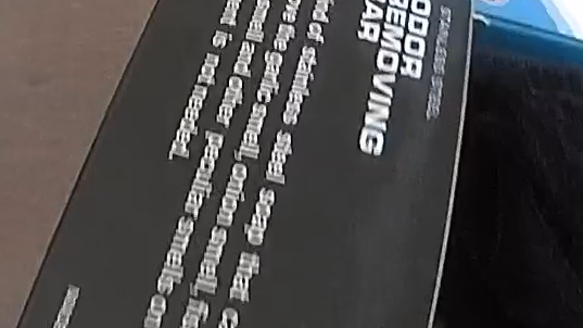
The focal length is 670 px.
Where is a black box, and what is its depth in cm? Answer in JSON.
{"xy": [248, 227], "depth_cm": 9.9}
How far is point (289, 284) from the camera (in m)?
0.095
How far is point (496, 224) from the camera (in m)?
0.110
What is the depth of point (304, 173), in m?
0.104
